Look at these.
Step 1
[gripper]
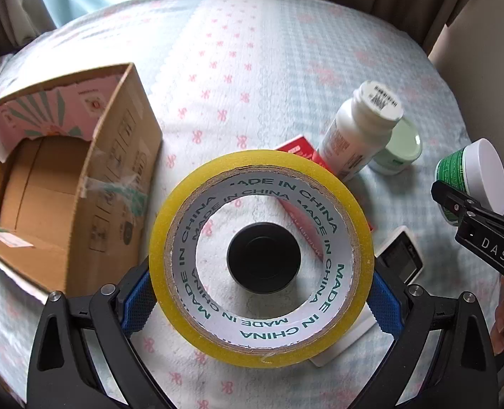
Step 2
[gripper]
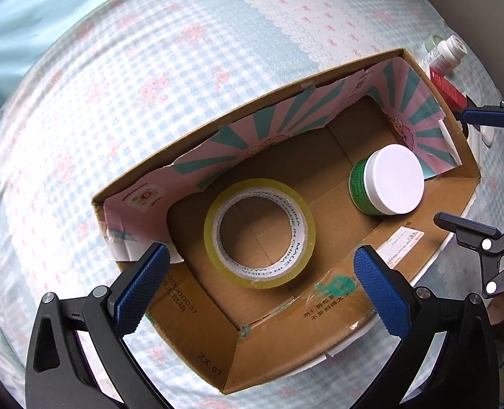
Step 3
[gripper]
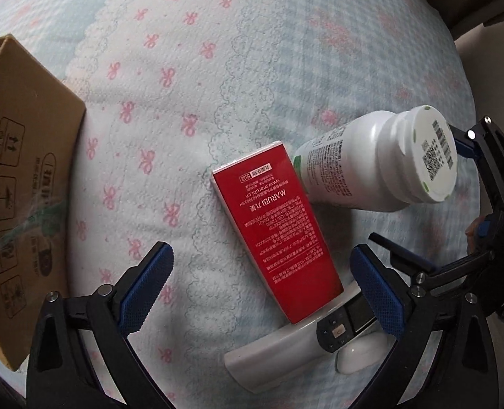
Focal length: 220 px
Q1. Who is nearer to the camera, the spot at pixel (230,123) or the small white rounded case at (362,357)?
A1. The spot at pixel (230,123)

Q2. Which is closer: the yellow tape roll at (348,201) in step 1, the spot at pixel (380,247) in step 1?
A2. The yellow tape roll at (348,201) in step 1

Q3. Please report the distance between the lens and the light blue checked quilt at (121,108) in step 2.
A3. 23.1 cm

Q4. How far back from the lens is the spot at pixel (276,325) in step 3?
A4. 15.9 cm

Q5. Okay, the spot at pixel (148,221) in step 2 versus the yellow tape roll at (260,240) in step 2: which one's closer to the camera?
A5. The spot at pixel (148,221) in step 2

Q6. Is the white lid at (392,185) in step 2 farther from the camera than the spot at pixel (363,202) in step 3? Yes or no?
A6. Yes

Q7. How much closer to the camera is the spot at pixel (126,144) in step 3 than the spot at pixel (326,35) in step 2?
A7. 12.0 cm

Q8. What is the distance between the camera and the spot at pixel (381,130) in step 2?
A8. 23.2 cm

